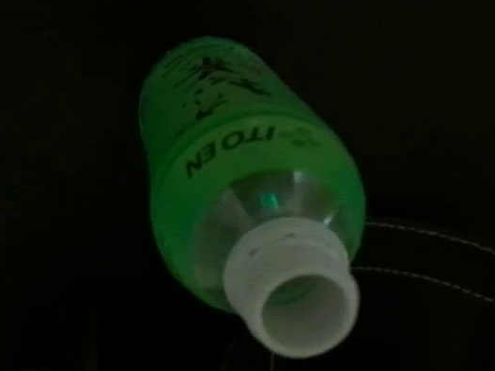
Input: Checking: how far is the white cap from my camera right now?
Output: 167 millimetres
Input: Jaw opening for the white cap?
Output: 31 millimetres
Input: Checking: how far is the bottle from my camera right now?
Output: 187 millimetres
